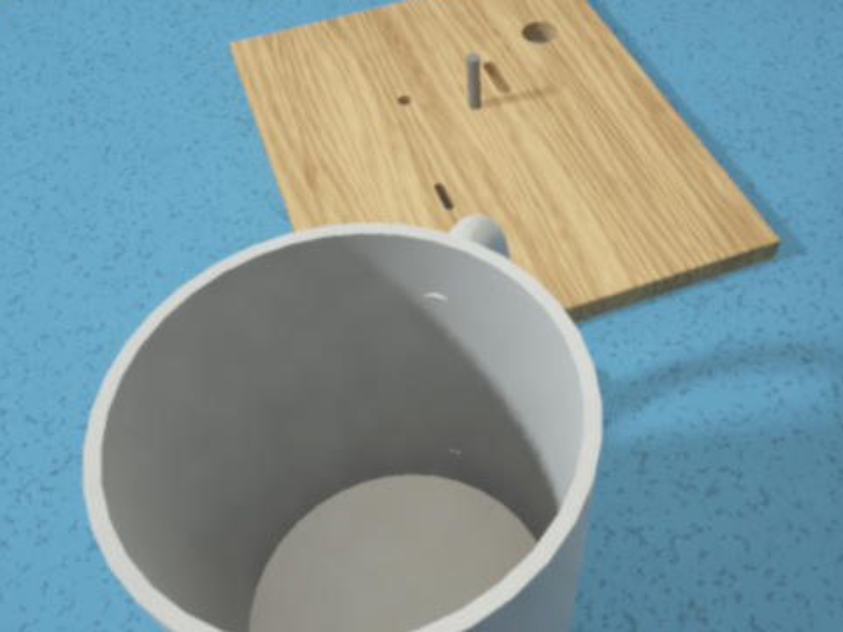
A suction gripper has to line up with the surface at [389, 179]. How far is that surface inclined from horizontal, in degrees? 0°
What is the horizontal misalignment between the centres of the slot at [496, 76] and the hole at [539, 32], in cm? 4 centimetres
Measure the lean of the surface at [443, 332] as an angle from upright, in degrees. 0°
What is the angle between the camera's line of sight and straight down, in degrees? 39°
